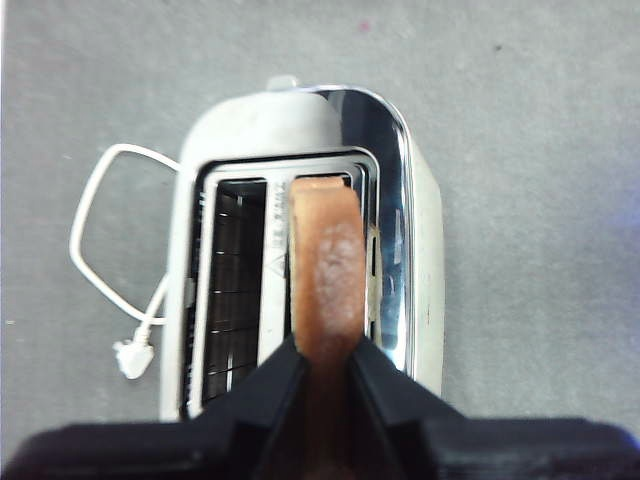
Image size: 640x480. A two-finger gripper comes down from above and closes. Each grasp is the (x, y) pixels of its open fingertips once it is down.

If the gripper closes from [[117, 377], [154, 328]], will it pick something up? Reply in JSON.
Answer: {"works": false, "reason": "finger_hits_object"}

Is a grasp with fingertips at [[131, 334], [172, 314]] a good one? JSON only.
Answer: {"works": false, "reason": "finger_hits_object"}

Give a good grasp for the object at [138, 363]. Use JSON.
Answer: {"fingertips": [[136, 326], [161, 347]]}

